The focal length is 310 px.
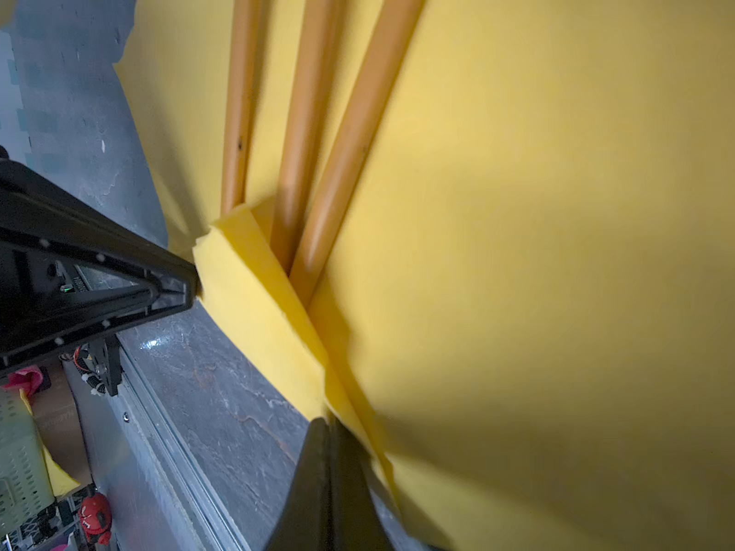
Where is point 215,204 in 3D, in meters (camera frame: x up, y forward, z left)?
(0.026, 0.114, 0.060)

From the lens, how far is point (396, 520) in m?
0.091

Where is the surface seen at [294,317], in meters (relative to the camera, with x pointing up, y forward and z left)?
(-0.011, 0.083, 0.020)

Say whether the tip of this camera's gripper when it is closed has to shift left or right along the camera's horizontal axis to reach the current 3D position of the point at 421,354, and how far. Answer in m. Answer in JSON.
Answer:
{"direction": "right", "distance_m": 0.025}

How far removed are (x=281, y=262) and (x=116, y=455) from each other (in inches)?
17.86

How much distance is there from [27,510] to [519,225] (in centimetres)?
87.4

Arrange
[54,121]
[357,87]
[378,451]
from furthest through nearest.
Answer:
[54,121] → [378,451] → [357,87]

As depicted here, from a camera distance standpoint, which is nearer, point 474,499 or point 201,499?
point 474,499

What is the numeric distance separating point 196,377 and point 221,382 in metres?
0.028

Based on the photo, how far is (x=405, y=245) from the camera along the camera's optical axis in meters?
0.070

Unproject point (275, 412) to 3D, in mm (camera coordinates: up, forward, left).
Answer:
(-51, 122, 37)

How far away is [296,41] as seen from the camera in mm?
73

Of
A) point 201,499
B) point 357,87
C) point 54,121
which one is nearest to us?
point 357,87

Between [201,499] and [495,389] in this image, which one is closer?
[495,389]

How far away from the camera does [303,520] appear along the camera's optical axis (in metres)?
0.062

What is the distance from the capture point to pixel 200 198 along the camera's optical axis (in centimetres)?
11.9

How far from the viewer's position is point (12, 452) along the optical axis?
0.445 meters

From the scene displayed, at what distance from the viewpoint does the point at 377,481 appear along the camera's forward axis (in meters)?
0.088

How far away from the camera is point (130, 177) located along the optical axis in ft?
0.543

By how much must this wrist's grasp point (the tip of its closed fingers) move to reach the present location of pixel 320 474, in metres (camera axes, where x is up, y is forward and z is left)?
(0.004, -0.023, -0.002)

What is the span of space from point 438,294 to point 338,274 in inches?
1.08

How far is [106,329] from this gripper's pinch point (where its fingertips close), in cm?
9.2

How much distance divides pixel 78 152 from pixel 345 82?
0.288 m

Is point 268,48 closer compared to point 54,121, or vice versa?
point 268,48

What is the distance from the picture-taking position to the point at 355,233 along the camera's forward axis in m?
0.077

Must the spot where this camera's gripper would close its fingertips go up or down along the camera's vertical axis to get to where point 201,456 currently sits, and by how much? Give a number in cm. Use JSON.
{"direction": "down", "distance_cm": 5.8}
